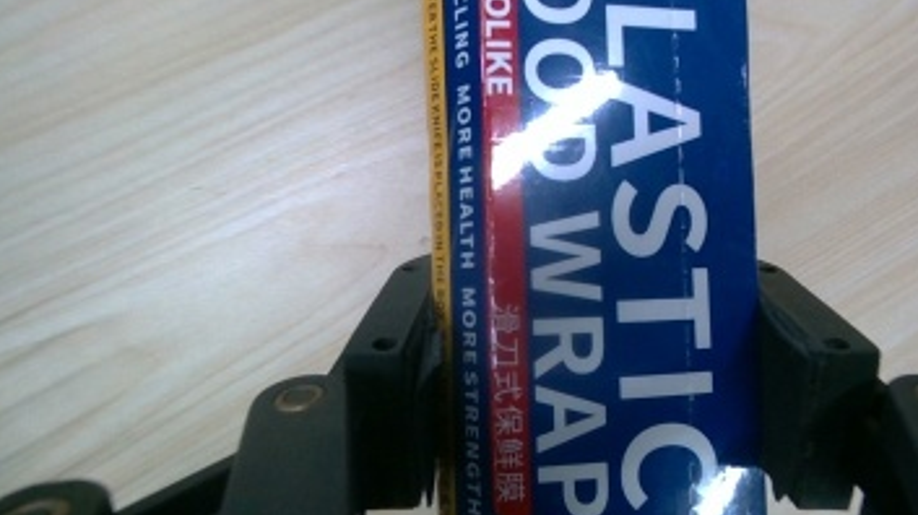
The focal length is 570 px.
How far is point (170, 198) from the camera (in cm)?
18.2
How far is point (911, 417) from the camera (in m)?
0.064
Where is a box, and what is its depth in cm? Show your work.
Pixel: (594, 266)
Opposite edges: (435, 264), (752, 253)
Span in pixels = √((752 − 435)² + (264 − 253)²) = 317 px
Actual span ≈ 4.8 cm
Depth = focal length × actual span ÷ span in pixels = 570 × 4.8 ÷ 317 = 8.6 cm
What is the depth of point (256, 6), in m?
0.184
